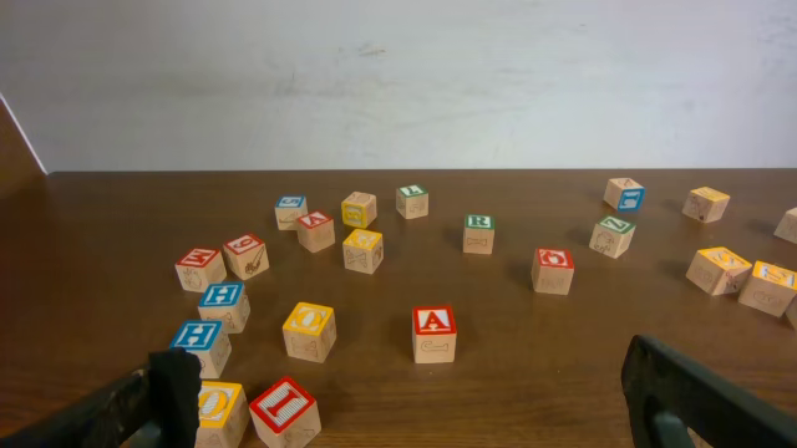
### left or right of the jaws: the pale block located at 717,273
right

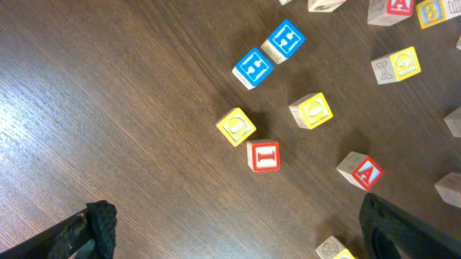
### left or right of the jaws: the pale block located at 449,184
right

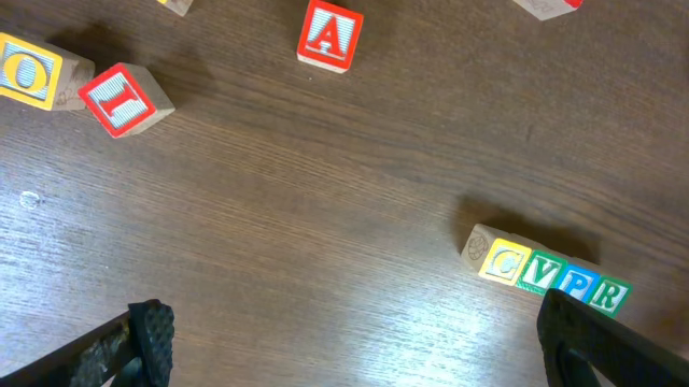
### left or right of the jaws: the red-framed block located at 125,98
left

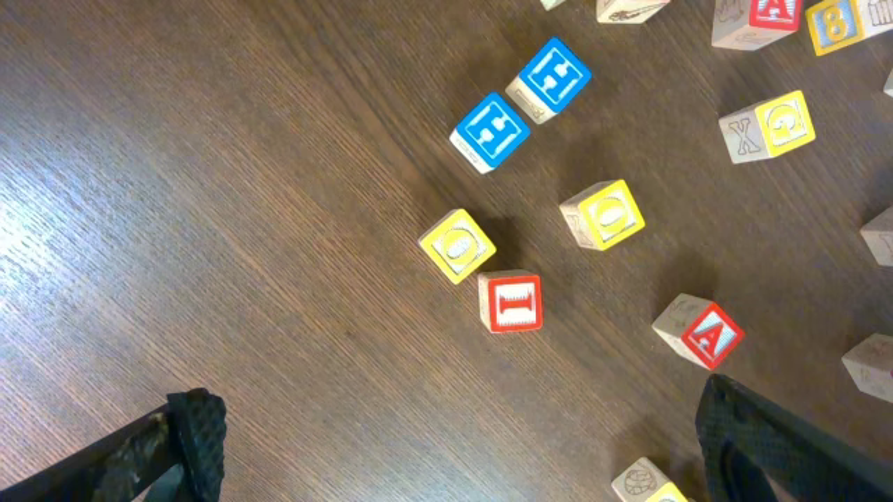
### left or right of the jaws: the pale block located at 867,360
right

